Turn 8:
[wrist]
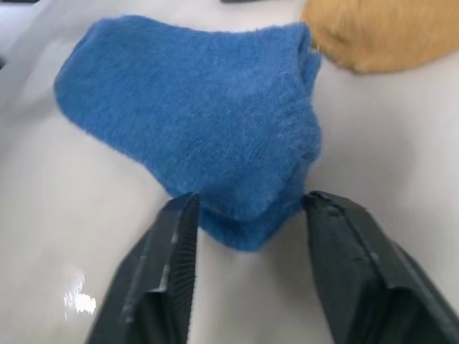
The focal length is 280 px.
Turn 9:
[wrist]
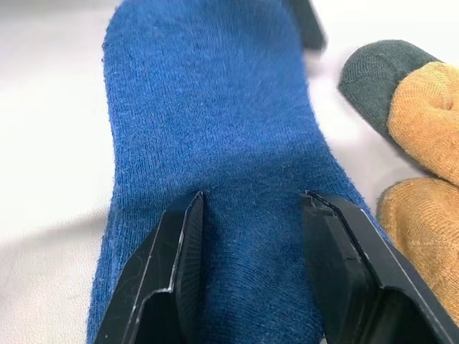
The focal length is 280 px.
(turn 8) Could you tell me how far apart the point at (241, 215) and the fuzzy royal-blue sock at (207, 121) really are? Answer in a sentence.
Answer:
My estimate is 41 mm.
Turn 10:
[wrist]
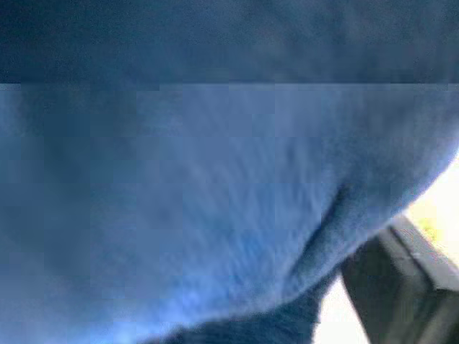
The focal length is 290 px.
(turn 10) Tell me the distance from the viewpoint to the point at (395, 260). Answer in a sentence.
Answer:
The depth is 66 mm.
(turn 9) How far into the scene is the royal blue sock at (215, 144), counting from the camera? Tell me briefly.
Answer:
Roughly 106 mm.
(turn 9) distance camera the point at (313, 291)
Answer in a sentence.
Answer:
The depth is 82 mm.
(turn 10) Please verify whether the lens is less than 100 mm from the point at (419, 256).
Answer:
yep
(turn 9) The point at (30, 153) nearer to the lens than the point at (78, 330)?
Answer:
nope
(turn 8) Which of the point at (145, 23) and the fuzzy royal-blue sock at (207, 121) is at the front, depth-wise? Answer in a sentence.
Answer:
The fuzzy royal-blue sock at (207, 121) is in front.
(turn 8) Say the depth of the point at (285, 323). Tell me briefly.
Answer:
Somewhere near 88 mm.
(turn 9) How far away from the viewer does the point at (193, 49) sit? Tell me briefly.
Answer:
119 mm, roughly.
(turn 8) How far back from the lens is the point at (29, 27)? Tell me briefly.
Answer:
Somewhere near 283 mm.
